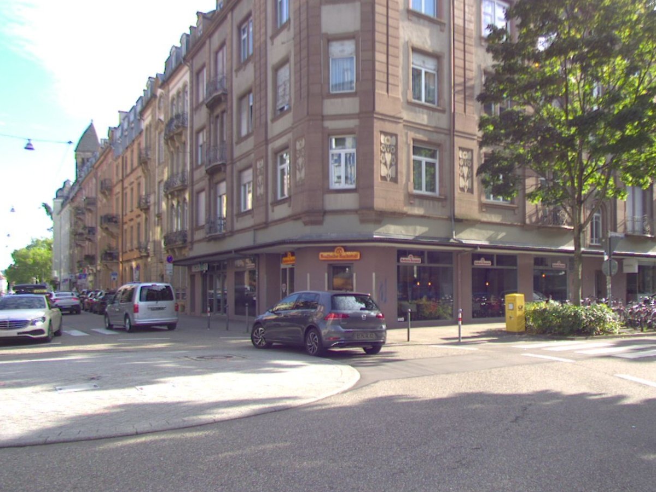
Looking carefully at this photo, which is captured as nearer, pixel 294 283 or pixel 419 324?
pixel 419 324

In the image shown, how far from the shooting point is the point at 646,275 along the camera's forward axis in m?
33.4

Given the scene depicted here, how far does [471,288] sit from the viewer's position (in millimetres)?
22020

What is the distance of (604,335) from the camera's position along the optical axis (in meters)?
17.0

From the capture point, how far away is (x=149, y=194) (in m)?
44.6

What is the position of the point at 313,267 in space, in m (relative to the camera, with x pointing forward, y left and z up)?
(20.37, 0.51, -0.80)

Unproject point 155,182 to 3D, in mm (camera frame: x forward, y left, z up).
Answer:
(42408, 12643, 4520)

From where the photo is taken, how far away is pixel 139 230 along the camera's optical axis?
48165 mm

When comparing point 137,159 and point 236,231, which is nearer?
point 236,231

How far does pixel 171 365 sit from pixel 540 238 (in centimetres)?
1927

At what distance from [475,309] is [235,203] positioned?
41.8 ft

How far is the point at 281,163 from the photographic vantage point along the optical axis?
24.0 m

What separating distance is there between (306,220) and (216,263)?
1050 cm

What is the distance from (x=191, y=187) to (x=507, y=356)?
25756mm

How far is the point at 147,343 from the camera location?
16.7 m

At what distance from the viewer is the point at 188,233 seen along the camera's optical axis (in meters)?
34.3

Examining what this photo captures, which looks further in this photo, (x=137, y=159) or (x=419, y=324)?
(x=137, y=159)

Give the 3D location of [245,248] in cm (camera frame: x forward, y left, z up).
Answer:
(2618, 378, -15)

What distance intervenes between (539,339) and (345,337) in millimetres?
8540

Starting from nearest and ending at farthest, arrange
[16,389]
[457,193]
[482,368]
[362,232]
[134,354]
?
[16,389], [482,368], [134,354], [362,232], [457,193]

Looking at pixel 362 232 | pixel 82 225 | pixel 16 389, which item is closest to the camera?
pixel 16 389

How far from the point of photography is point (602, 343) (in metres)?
15.4

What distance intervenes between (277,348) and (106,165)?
54.0 meters
